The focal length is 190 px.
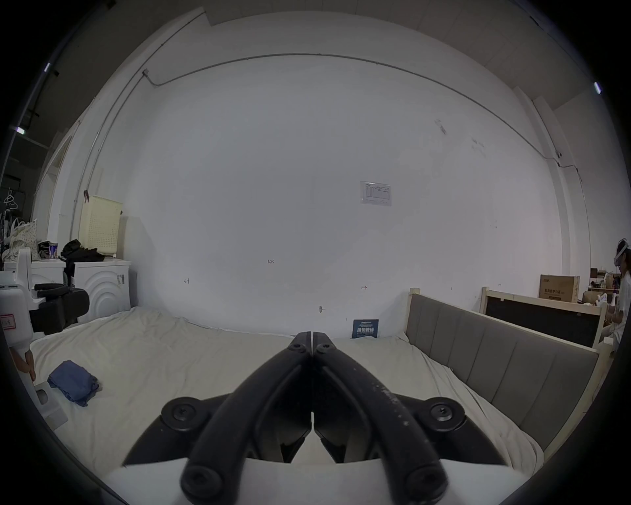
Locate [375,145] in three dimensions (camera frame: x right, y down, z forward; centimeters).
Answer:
(45.2, -81.3, 122.3)

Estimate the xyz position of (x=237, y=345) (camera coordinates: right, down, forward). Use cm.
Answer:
(-42.5, 49.6, 87.3)

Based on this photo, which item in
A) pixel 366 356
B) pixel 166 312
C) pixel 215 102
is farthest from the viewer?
pixel 215 102

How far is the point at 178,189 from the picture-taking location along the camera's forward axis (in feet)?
3.855

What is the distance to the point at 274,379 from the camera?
62 millimetres

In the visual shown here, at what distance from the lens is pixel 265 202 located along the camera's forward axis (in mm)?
1189

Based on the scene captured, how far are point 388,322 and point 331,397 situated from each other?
4.215ft

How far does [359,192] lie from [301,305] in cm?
84.2

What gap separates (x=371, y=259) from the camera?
3.913ft

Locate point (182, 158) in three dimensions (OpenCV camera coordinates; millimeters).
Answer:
(-1122, -799, 1182)

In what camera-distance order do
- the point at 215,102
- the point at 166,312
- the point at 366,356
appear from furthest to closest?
the point at 215,102
the point at 166,312
the point at 366,356

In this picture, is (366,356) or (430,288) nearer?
(366,356)

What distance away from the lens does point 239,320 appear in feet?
3.770

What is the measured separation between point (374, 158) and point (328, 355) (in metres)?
1.425

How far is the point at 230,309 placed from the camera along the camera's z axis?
115.2cm

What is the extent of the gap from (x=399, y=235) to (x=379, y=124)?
92.7cm

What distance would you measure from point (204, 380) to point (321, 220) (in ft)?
3.506

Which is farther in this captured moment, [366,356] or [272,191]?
[272,191]

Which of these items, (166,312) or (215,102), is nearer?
(166,312)

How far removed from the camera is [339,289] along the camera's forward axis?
3.872ft

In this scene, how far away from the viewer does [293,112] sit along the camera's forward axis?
1.211 m

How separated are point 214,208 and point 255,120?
30.71 inches

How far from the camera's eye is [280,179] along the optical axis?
47.09 inches
